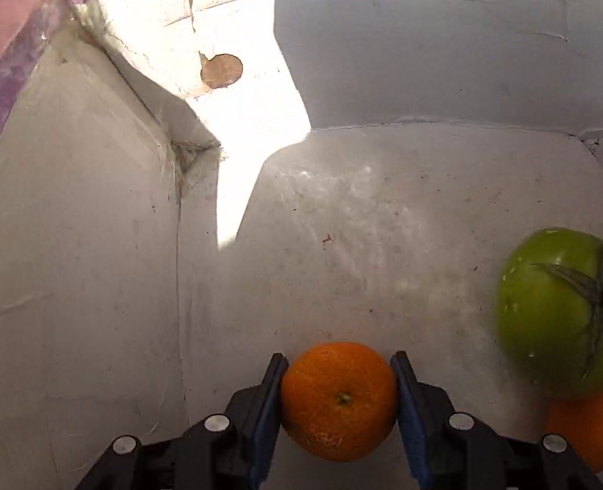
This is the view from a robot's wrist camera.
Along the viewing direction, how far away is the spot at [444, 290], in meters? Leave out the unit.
0.120

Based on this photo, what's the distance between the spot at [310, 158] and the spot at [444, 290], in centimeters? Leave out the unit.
8.2

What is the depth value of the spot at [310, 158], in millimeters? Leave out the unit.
143

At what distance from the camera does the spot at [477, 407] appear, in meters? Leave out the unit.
0.105

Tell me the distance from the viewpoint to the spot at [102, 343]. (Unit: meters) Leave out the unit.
0.086

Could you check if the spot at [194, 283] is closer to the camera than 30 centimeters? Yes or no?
Yes

